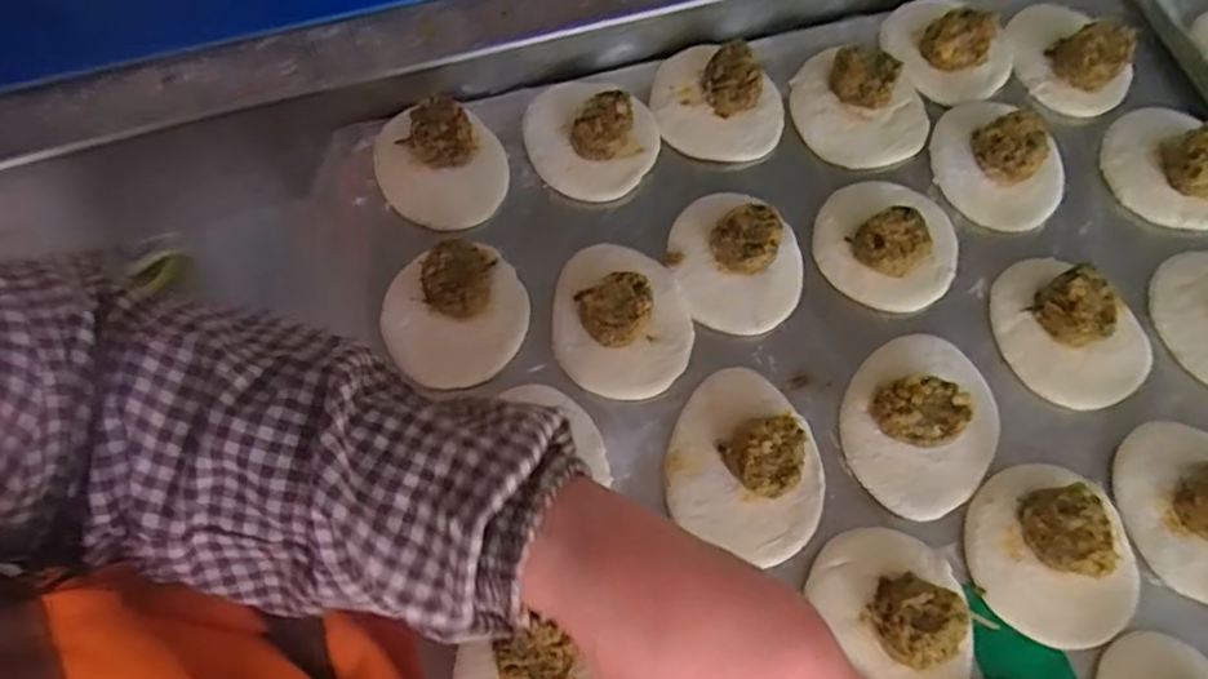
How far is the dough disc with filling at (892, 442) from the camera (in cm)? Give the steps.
Endpoints: (919, 333), (919, 522)
True size ~ 10.2 cm
Size in the image = 522 - 333 = 189 px
Focal length ~ 750 px
Distance from the camera = focal length * true size / size in the image = 750 * 10.2 / 189 = 40.5 cm
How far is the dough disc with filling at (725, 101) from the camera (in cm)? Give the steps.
Endpoints: (648, 101), (783, 101)
True size ~ 8.8 cm
Size in the image = 783 - 648 = 135 px
Distance from the camera = focal length * true size / size in the image = 750 * 8.8 / 135 = 48.9 cm
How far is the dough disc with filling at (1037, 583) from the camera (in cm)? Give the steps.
Endpoints: (1050, 465), (1050, 648)
True size ~ 9.2 cm
Size in the image = 648 - 465 = 183 px
Distance from the camera = focal length * true size / size in the image = 750 * 9.2 / 183 = 37.7 cm
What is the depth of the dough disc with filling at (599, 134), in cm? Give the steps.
Endpoints: (523, 141), (660, 141)
True size ~ 8.7 cm
Size in the image = 660 - 523 = 137 px
Distance from the camera = focal length * true size / size in the image = 750 * 8.7 / 137 = 47.6 cm
